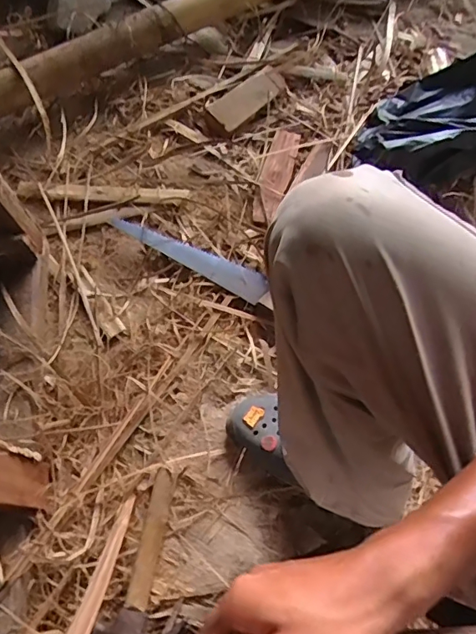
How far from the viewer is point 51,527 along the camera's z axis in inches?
24.44

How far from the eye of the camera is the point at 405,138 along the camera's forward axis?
2.698ft

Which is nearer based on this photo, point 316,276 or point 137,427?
point 316,276

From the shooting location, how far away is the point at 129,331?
30.39 inches

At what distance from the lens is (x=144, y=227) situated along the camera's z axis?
0.822 meters

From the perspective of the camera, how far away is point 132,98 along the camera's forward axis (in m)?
0.946

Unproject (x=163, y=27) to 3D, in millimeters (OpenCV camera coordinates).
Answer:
(-144, -559, 946)

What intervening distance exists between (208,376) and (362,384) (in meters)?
0.390

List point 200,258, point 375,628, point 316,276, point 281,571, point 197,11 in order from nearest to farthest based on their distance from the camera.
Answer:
point 375,628 < point 281,571 < point 316,276 < point 200,258 < point 197,11

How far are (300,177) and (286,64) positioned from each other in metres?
0.265

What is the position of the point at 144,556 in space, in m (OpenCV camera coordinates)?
(-0.117, 0.301, 0.624)

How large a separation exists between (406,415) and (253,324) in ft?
1.436

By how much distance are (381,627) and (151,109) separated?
3.050ft

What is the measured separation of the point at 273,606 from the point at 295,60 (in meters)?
1.020

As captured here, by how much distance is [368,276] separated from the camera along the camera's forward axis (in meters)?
0.333

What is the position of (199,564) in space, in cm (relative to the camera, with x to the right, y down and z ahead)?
(-5.1, 32.3, 64.6)

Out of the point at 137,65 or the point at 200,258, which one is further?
the point at 137,65

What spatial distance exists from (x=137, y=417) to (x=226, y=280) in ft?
0.832

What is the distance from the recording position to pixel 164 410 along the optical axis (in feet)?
2.381

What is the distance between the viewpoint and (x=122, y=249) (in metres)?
0.841

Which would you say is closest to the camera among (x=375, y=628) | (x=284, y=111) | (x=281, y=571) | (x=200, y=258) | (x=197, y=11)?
(x=375, y=628)

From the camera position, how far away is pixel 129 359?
29.45 inches
